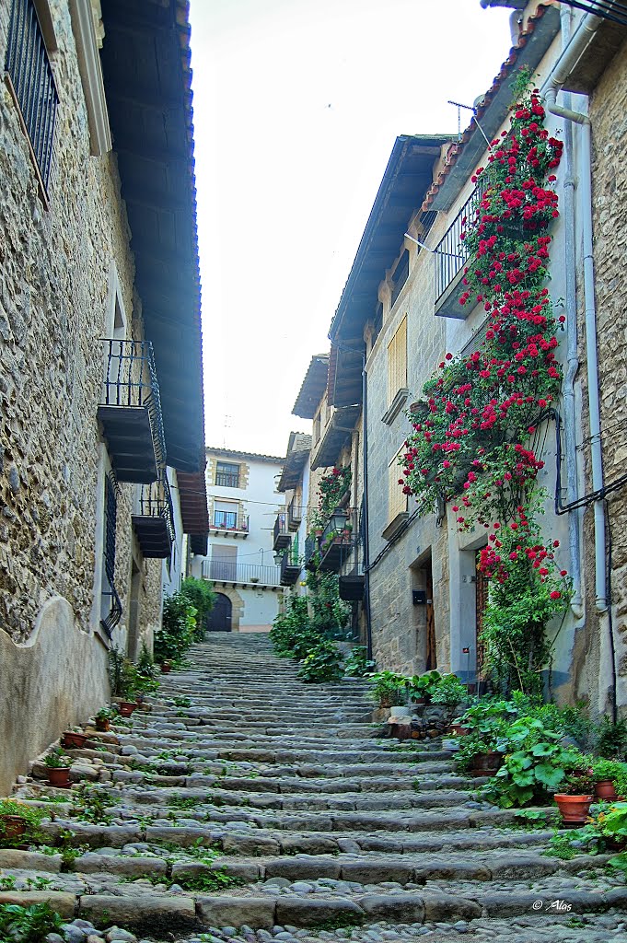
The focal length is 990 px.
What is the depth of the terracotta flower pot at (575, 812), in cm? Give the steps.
Opposite edges: (554, 800), (593, 800)
Actual span ≈ 25.1 cm
Span in the image = 593 - 554 = 39 px
Distance = focal length × actual span / span in the image = 990 × 25.1 / 39 = 637.2 cm
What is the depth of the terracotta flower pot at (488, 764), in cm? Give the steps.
Opposite edges: (470, 764), (501, 764)
Actual span ≈ 25.7 cm
Span in the image = 501 - 470 = 31 px
Distance = focal length × actual span / span in the image = 990 × 25.7 / 31 = 820.7 cm
